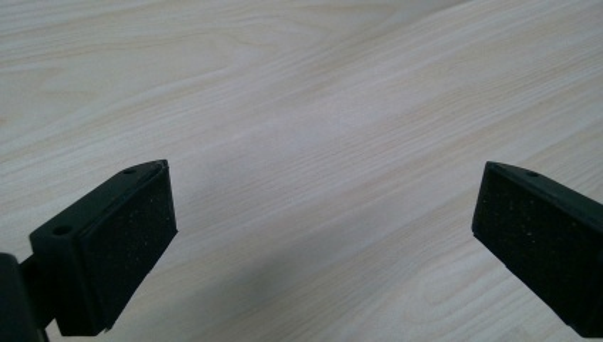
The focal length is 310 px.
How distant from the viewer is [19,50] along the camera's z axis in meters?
0.166

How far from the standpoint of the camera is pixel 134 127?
0.522 feet

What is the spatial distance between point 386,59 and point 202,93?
4.61 inches

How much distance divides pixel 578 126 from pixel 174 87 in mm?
257

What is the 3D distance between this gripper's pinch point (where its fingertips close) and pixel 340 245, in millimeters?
54

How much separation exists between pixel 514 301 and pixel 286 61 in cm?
17.9

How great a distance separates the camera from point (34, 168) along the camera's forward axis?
14.5 centimetres

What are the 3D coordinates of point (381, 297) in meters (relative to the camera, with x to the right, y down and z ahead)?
(0.038, 0.060, 0.146)

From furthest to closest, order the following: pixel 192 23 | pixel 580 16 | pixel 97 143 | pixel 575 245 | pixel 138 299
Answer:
pixel 580 16 → pixel 192 23 → pixel 97 143 → pixel 138 299 → pixel 575 245

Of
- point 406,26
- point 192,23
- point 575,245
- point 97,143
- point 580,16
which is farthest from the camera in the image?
point 580,16

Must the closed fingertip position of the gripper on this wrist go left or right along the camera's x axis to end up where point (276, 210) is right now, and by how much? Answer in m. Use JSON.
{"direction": "left", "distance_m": 0.022}

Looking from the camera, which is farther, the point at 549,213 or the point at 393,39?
the point at 393,39

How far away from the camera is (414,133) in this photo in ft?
0.598

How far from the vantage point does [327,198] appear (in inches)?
6.30

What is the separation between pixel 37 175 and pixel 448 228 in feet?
0.674

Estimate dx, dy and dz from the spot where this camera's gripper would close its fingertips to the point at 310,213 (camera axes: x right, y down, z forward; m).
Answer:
(-0.005, 0.019, 0.044)

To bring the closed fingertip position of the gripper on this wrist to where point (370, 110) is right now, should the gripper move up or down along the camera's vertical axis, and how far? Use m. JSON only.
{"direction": "up", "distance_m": 0.038}

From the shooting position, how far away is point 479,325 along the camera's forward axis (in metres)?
0.148

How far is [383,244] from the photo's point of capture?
156mm

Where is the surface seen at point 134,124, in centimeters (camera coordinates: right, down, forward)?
(-8.7, -2.4, 16.0)

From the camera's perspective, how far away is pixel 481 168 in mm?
181

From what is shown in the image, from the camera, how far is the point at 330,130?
17.5cm

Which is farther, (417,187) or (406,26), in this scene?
(406,26)

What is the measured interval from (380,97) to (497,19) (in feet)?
0.419

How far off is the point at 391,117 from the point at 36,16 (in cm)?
21.2

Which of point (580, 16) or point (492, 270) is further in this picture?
point (580, 16)

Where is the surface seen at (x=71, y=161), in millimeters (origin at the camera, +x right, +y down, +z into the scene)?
(-111, -5, 148)
